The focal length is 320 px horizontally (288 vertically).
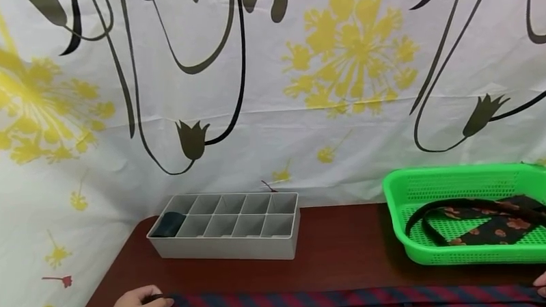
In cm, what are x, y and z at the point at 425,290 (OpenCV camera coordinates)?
(27.2, 27.0, 52.6)

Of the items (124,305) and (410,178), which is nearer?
(124,305)

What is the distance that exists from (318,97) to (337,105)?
0.043 meters

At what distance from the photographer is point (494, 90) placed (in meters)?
0.589

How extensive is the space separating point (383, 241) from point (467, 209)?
0.215 m

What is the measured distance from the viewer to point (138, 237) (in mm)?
786

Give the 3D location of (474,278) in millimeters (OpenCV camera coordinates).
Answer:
(366, 251, 530)

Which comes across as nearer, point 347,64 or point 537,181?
point 347,64

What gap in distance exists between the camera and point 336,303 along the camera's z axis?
540mm

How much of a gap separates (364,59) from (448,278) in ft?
1.534

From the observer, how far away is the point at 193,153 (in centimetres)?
71.7

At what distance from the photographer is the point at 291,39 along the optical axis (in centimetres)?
56.6

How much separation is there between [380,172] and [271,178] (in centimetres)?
25.6

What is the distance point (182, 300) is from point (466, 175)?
0.671 metres

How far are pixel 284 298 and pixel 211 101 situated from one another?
43.1 cm

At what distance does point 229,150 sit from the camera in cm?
71.4

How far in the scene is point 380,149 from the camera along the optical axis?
688 mm

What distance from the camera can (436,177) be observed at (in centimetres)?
71.0

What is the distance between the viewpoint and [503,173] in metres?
0.684

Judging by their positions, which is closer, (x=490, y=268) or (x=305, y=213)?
(x=490, y=268)

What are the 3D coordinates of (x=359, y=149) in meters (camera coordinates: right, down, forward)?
(0.189, -0.010, 0.688)

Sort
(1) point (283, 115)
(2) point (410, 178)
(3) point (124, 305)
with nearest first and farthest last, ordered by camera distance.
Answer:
1. (3) point (124, 305)
2. (1) point (283, 115)
3. (2) point (410, 178)

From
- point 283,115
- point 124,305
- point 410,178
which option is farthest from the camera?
point 410,178
